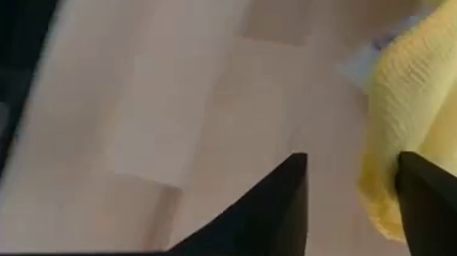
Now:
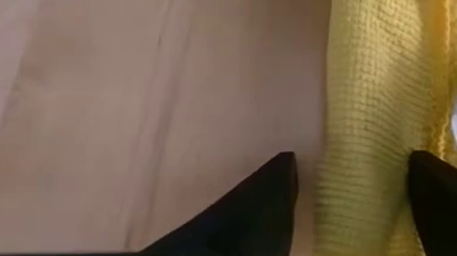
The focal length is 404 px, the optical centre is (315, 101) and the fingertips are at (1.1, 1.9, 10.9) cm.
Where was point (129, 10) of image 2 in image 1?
[273, 56]
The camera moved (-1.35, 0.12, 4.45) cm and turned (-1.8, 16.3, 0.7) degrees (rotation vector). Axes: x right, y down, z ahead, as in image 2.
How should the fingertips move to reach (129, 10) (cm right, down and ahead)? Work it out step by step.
Match in image 1: (273, 56)
Lens distortion: small
Without the rotation = (273, 56) rotated by (1.8, -16.3, -0.7) degrees = (149, 40)
Disparity in y = 40 - 10 = 30 px
Pixels from centre = 40 - 101 = -61 px
Depth = (focal length * move down - pixels from centre * move ahead) / disparity = (404 * 0.12 - (-61) * 4.45) / 30 = (48.48 - (-271.45)) / 30 = 319.93 / 30 = 10.7 cm
Right of the camera = (x - centre x) * depth / focal length = (129 - 315) * 10.7 / 404 = -4.9 cm
Down from the camera = (y - centre y) * depth / focal length = (10 - 101) * 10.7 / 404 = -2.4 cm
From the fingertips = (right, down, depth) - fingertips = (-4.9, -2.4, 10.7) - (1.1, 1.9, 10.9) = (-6.0, -4.3, -0.2) cm
Between the fingers? no
